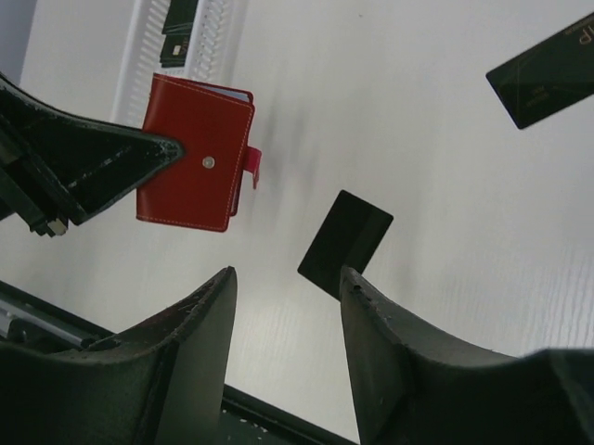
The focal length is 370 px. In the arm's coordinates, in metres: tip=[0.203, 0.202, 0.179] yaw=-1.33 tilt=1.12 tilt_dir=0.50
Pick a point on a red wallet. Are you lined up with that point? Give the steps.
Red wallet: at (195, 153)
Going straight down, the gripper lands at: (385, 283)
Gap right in the image ≈ -0.110 m
Gap up in the image ≈ 0.093 m
Image right, in the arm's axes = (cos(yaw), sin(yaw)) = (cos(-1.33), sin(-1.33)) = (0.238, -0.971)
Image up, in the arm's axes = (-sin(yaw), cos(yaw)) = (0.971, 0.238)
Move = gap right × image right + gap up × image up = -0.110 × (0.238, -0.971) + 0.093 × (0.971, 0.238) = (0.064, 0.129) m
Goal = tip + move = (0.203, 0.202) + (0.064, 0.129) = (0.267, 0.331) m
Distance to move = √(0.064² + 0.129²) = 0.144 m
Lined up (within 0.02 m)? 0.144 ≥ 0.02, so no
